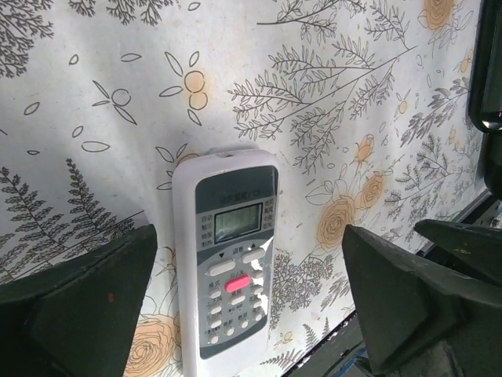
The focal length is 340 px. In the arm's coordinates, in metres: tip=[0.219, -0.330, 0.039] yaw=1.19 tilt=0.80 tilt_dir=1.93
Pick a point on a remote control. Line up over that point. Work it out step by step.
Remote control: pixel (228, 259)
Where the gripper would land: (232, 224)
Offset right in the image: about -0.002 m
Offset up in the image: about -0.018 m
Image right, in the arm's axes = (cos(yaw), sin(yaw)) = (cos(1.19), sin(1.19)) = (0.372, 0.928)
Image up, in the arm's axes = (-sin(yaw), cos(yaw)) = (-0.928, 0.372)
Move = offset right * image right + offset up * image up = -0.002 * (0.372, 0.928) + (-0.018) * (-0.928, 0.372) = (0.016, -0.009) m
Goal = tip + move = (0.219, -0.330) + (0.016, -0.009) = (0.235, -0.339) m
Length of the move = sqrt(0.016^2 + (-0.009)^2) = 0.018 m
Lined up before moving (within 0.02 m)? 0.018 < 0.02, so yes
